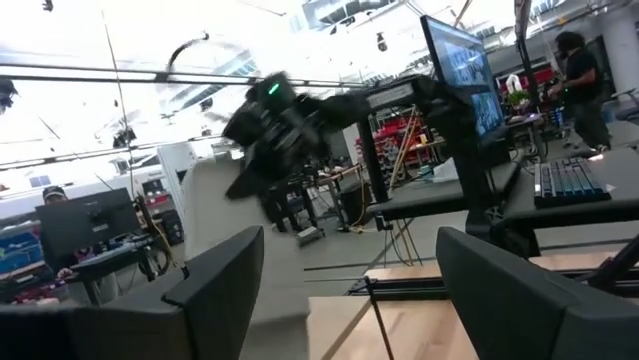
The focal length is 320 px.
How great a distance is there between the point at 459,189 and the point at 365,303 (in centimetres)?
64.4

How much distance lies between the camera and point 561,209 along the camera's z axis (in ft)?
2.596

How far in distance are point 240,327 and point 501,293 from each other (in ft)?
0.212

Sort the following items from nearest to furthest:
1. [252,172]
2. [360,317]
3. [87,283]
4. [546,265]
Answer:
[252,172] < [360,317] < [546,265] < [87,283]

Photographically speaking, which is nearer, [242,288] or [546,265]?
[242,288]

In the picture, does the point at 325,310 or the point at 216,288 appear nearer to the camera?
the point at 216,288

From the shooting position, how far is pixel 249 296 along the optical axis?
9.0 cm

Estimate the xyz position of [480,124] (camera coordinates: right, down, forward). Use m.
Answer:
(0.526, -0.192, 1.071)

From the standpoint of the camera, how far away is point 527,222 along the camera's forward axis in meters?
0.824

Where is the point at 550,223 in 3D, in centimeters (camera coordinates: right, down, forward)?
(57.1, 10.3, 80.2)

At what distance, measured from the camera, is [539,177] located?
1013 millimetres

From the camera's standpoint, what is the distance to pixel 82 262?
8.316 feet

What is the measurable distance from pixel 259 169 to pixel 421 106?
33.3cm

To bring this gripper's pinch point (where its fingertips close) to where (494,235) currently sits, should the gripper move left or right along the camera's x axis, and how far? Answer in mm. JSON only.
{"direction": "right", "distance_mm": 321}

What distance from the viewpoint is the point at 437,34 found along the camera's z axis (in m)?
0.928

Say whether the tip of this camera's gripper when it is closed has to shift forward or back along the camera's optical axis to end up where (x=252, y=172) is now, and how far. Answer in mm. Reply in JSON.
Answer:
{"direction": "forward", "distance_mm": 279}

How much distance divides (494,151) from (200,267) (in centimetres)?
125.6

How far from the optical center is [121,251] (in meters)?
2.661

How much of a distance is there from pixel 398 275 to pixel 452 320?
9.38 inches

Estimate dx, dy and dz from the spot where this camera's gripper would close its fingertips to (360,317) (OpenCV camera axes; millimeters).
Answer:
(50, 192, 395)

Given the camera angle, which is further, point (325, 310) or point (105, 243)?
point (105, 243)

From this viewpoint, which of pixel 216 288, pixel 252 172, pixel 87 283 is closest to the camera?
pixel 216 288

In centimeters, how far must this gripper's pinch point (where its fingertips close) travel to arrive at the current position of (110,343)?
7.9

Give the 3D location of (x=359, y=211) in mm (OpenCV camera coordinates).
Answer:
(548, 423, 4730)

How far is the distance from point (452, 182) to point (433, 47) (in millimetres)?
470

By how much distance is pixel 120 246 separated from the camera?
8.937 feet

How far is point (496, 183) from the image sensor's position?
97.0 cm
